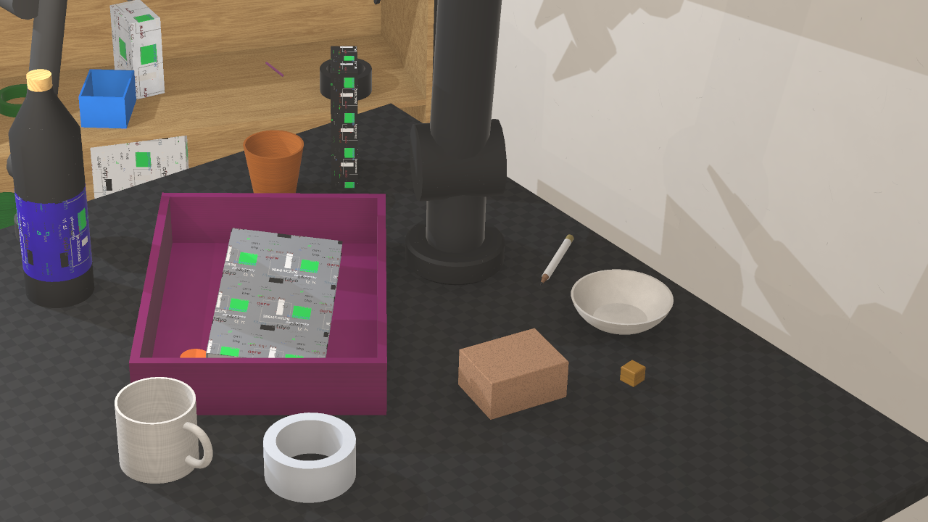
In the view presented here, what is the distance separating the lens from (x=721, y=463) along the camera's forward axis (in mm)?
2191

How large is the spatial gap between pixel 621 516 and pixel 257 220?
724 millimetres

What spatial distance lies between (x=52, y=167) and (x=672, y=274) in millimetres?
987

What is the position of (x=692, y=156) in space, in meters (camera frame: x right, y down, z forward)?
(0.330, -0.152, 2.734)

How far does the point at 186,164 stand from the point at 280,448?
1.712 metres

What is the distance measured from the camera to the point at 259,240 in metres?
2.388

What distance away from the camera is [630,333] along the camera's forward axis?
239.2 centimetres

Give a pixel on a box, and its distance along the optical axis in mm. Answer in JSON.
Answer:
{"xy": [512, 373], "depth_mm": 2240}

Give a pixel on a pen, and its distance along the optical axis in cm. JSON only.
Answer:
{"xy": [557, 258], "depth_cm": 254.7}

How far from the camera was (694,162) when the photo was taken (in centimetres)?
273.4

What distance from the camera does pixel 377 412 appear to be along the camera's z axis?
88.58 inches

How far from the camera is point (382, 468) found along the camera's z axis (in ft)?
7.101

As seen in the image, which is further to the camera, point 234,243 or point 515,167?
point 515,167

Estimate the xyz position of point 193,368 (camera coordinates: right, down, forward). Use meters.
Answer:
(-0.316, 0.126, 2.206)

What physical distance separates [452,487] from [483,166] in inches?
18.87

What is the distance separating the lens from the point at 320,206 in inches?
100.25

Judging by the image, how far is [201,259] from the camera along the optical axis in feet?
8.306

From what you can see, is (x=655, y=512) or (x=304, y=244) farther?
(x=304, y=244)

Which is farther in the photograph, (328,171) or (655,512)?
(328,171)
